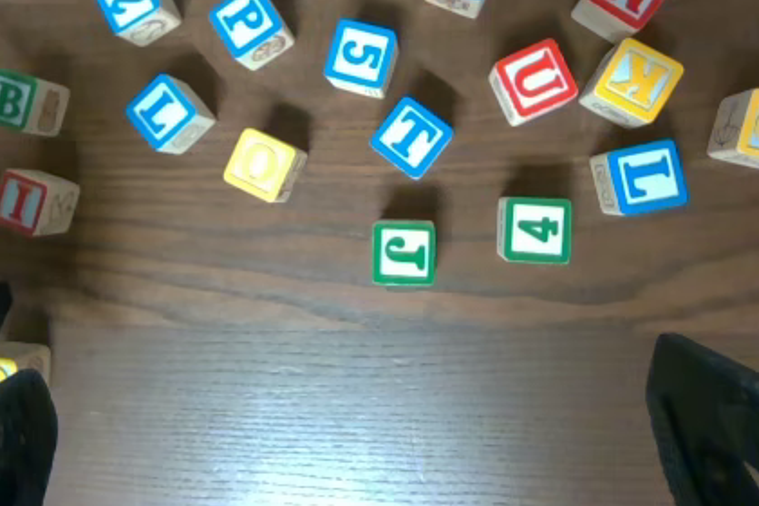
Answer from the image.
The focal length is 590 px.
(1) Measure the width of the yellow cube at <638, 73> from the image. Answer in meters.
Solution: Around 0.033m across.
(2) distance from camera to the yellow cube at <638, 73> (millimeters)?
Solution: I'd estimate 270mm.
